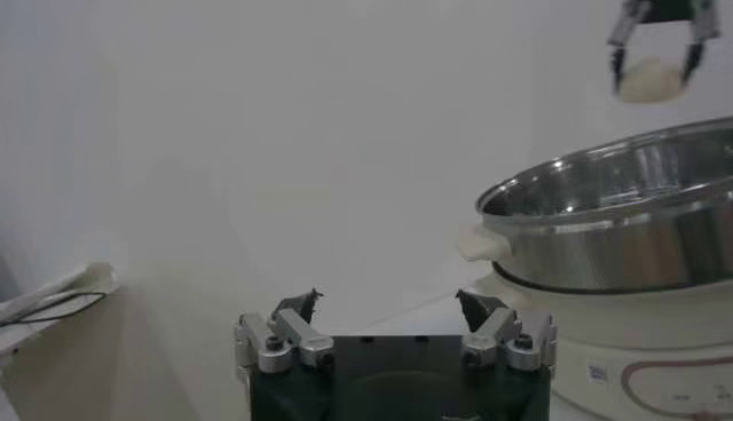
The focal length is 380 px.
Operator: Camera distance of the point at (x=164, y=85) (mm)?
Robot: Its depth is about 630 millimeters.
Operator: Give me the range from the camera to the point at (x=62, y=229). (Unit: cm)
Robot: It's roughly 66.9 centimeters from the lens.
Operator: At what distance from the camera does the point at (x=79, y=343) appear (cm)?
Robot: Looks like 70.3 centimeters.
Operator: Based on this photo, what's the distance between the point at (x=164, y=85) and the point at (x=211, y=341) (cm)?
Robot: About 46.6 centimeters apart.
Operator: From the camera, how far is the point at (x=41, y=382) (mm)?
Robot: About 710 millimeters.
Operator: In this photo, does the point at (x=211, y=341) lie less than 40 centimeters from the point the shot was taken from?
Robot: no
